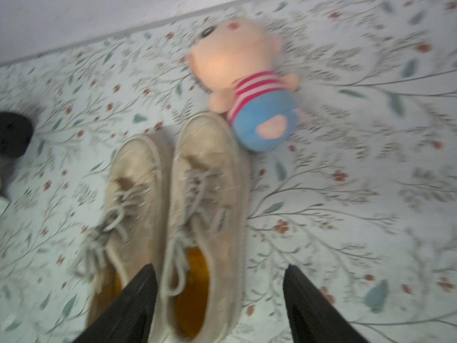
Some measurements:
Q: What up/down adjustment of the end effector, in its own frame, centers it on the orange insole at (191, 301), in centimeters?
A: 9.9 down
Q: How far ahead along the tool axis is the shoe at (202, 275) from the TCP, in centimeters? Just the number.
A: 5.8
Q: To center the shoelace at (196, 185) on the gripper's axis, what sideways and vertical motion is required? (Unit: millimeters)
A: 28 left / 24 down
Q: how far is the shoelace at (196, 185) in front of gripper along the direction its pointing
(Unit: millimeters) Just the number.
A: 121
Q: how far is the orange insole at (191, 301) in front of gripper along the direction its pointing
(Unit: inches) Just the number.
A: 1.8
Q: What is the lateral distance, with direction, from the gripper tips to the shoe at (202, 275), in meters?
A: 0.018 left
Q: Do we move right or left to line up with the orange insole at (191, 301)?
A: left
